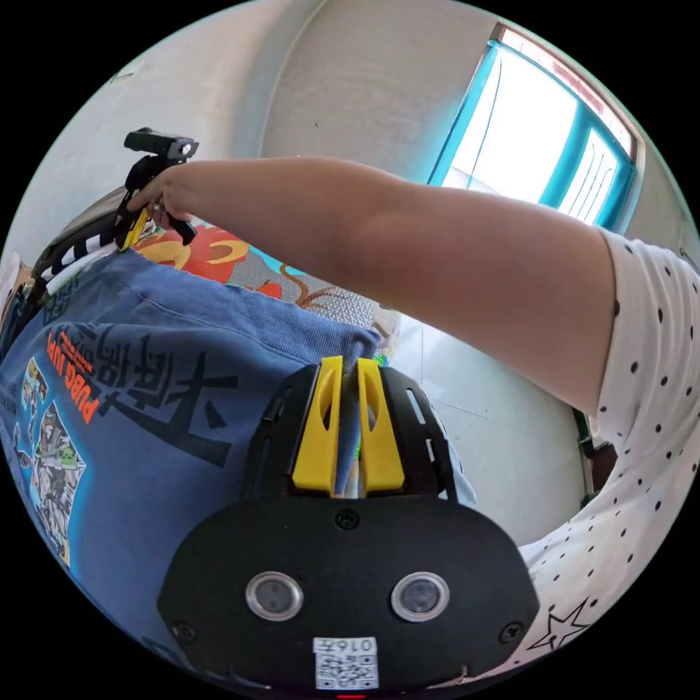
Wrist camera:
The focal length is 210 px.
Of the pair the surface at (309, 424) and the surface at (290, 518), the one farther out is the surface at (309, 424).
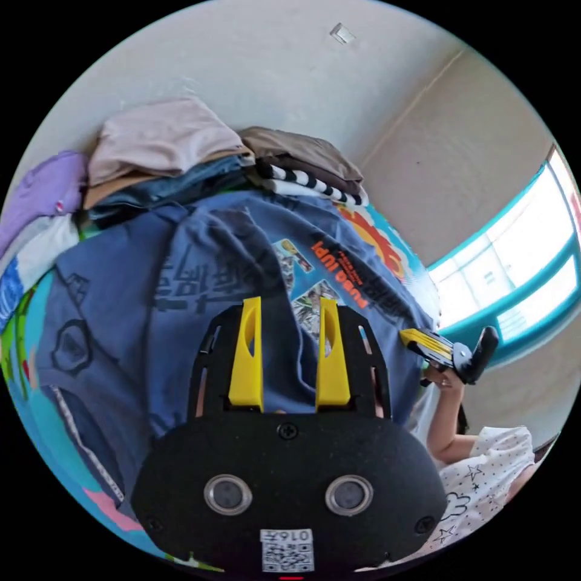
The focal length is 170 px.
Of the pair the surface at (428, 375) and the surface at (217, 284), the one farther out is the surface at (428, 375).
